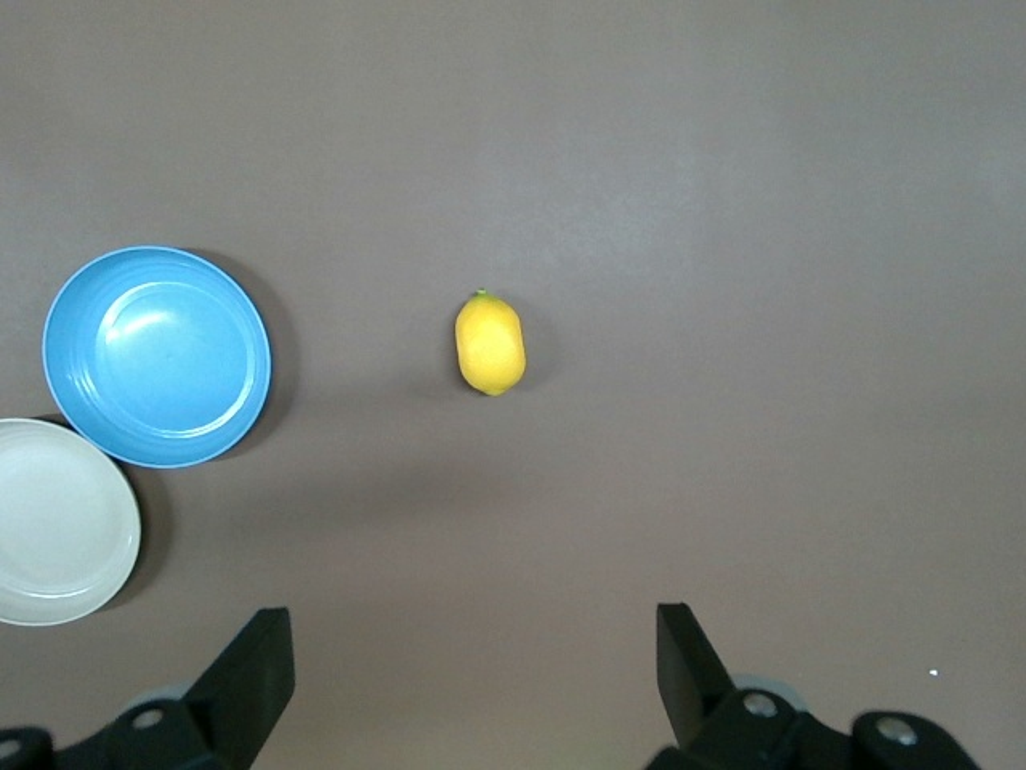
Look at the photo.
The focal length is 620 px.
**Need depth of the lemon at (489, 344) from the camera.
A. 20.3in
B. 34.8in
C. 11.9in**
A. 20.3in

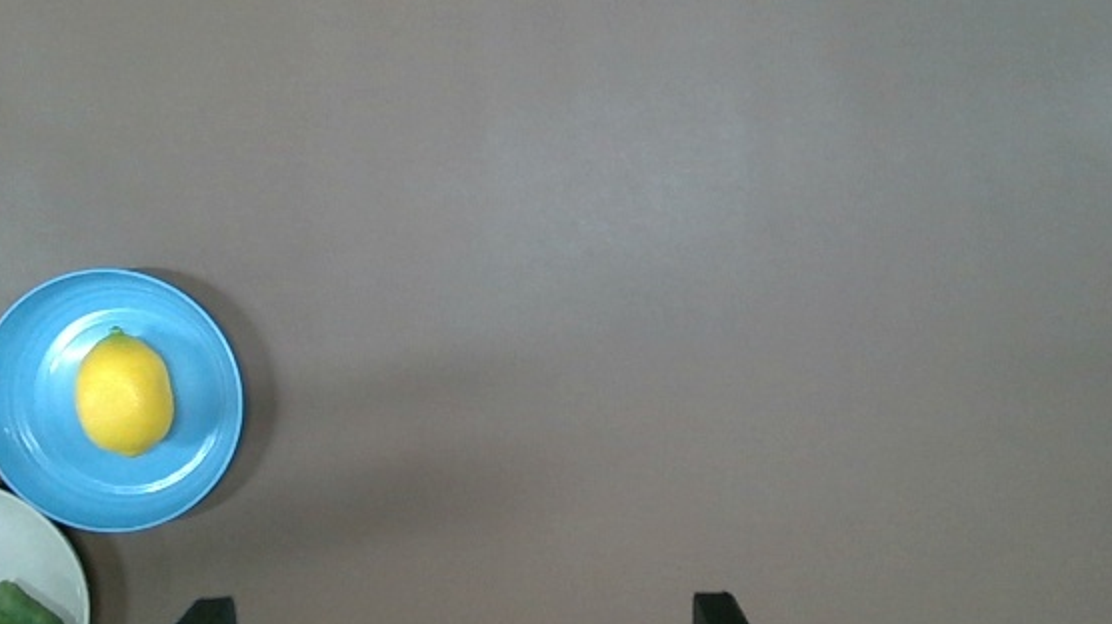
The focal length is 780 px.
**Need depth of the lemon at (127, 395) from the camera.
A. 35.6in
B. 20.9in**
B. 20.9in

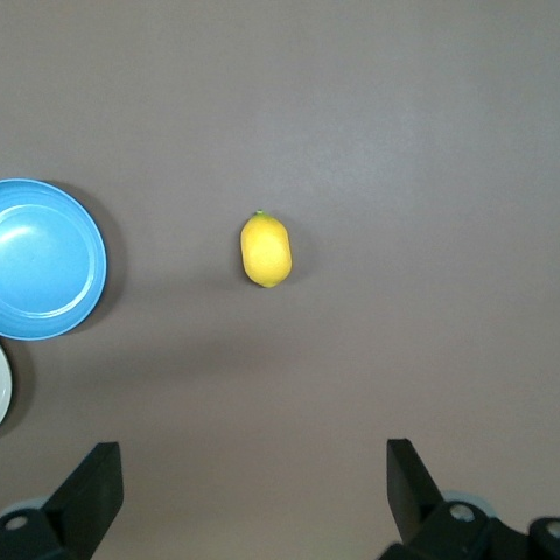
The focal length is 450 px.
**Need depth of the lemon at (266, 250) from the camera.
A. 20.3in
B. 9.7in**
A. 20.3in

